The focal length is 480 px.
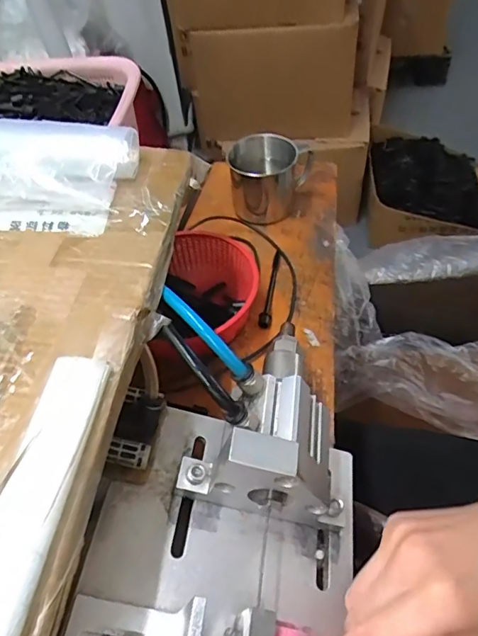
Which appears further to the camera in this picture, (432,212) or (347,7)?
(432,212)

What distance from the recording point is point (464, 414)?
2.569 feet

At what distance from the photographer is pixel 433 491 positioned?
0.480 m

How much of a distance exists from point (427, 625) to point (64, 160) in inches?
13.34

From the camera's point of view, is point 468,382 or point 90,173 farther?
point 468,382

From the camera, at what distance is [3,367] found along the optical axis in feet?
0.823

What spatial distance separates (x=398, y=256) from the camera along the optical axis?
92.9 cm

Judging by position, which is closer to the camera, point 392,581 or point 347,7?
point 392,581

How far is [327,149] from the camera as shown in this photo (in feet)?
4.571

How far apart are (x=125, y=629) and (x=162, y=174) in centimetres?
28.3

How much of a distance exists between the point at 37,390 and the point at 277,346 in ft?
0.530

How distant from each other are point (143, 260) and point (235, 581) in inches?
7.70

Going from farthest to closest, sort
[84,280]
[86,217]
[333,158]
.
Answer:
[333,158] > [86,217] > [84,280]

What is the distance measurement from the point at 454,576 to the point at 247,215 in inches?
15.82

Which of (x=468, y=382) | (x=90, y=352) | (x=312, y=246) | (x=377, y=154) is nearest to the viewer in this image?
(x=90, y=352)

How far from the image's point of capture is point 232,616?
0.266 metres

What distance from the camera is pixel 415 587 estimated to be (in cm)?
21.0

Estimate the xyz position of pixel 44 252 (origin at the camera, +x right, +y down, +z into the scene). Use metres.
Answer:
(-0.123, -0.041, 0.305)

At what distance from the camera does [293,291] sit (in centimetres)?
46.5

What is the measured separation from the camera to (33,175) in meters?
0.330

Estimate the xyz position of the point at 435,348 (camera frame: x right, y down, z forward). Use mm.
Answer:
(290, 45, 711)

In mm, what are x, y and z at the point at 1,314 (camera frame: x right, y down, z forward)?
(-135, -2, 275)

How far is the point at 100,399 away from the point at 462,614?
0.185 m
